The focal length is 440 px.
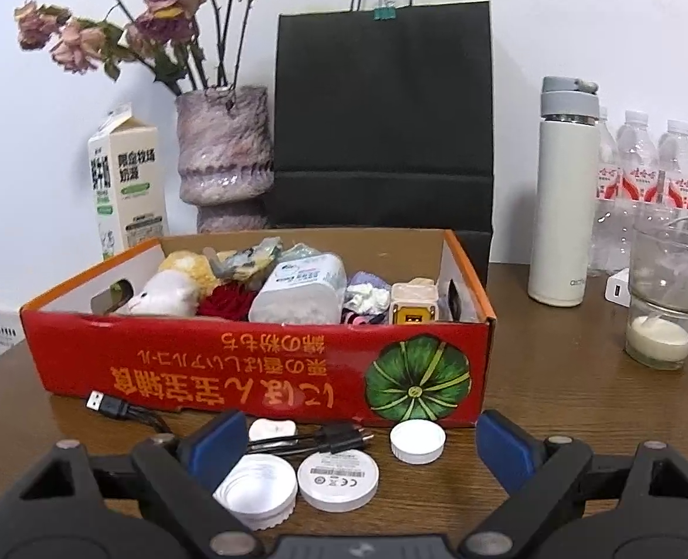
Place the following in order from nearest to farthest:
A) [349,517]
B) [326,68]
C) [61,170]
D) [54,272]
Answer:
[349,517]
[326,68]
[61,170]
[54,272]

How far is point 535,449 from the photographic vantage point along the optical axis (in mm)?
92

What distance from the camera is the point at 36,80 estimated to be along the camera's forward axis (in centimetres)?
66.3

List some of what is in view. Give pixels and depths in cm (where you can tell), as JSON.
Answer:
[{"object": "white flask", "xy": [567, 206], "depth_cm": 37.6}, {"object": "black paper bag", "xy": [385, 118], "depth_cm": 45.0}, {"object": "milk carton", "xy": [130, 183], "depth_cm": 46.2}, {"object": "glass candle", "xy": [664, 300]}]

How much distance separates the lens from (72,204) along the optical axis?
0.724 metres

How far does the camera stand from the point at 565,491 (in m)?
0.065

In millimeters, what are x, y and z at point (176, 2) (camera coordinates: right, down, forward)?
(-178, -294, 366)

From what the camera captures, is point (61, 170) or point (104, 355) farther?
point (61, 170)

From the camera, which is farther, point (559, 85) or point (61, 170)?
point (61, 170)

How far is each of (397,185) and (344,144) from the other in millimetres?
76

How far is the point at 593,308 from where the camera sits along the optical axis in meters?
0.397

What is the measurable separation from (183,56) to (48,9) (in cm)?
23.3

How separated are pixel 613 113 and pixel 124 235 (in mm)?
631

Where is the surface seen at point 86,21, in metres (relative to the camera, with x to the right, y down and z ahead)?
(-0.305, -0.310, 0.382)

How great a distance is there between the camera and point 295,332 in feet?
0.729

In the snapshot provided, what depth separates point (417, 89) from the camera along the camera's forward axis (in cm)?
43.0

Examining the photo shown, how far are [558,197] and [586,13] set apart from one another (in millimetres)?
302

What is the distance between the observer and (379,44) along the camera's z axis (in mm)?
432
